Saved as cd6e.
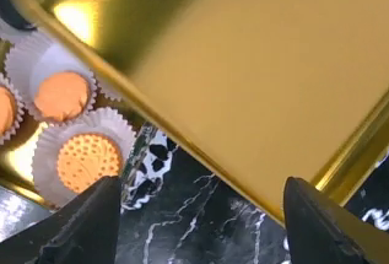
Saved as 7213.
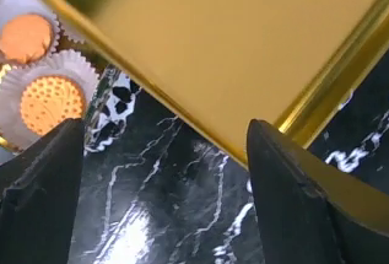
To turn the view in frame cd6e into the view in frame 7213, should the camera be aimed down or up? Down.
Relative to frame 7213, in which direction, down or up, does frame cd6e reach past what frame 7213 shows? Up.
